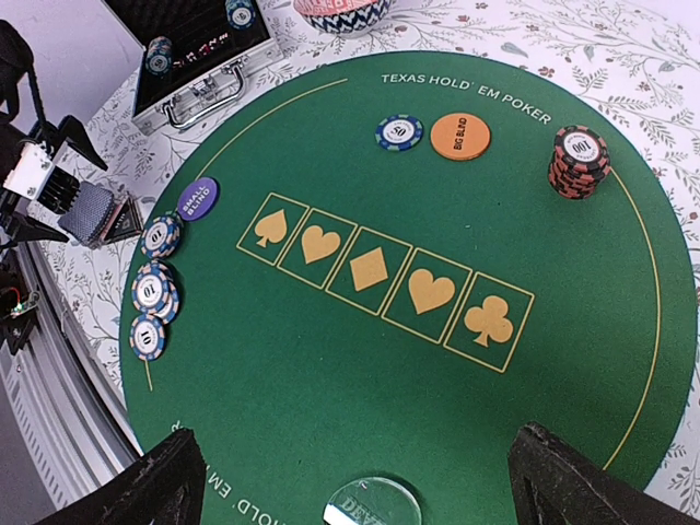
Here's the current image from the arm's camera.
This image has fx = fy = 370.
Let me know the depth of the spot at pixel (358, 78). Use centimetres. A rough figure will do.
34 centimetres.
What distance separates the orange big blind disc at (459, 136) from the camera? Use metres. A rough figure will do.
0.28 metres.
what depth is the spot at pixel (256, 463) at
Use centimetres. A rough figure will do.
22 centimetres.
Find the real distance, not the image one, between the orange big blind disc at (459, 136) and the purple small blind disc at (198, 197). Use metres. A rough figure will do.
0.24 metres.
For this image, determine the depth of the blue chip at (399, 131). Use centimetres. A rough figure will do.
30 centimetres.
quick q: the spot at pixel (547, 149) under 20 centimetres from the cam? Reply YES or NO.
NO.
